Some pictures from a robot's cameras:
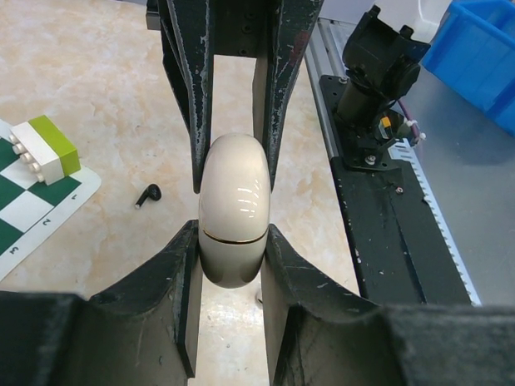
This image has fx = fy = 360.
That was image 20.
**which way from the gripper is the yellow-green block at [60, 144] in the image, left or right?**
left

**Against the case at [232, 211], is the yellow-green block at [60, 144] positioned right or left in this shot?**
left

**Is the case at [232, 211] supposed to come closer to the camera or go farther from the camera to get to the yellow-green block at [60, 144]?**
farther

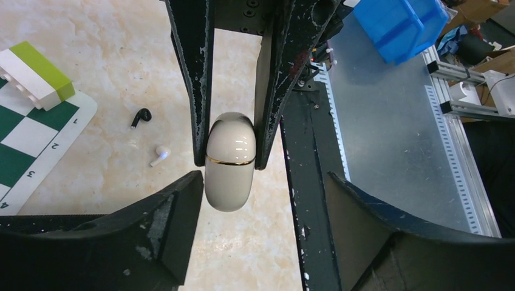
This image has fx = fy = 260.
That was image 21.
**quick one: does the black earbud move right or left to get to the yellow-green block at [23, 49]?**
left

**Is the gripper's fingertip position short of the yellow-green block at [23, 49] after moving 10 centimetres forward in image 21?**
yes

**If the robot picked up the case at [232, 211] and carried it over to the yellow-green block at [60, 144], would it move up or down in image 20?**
up

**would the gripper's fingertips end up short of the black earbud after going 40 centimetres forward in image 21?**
no

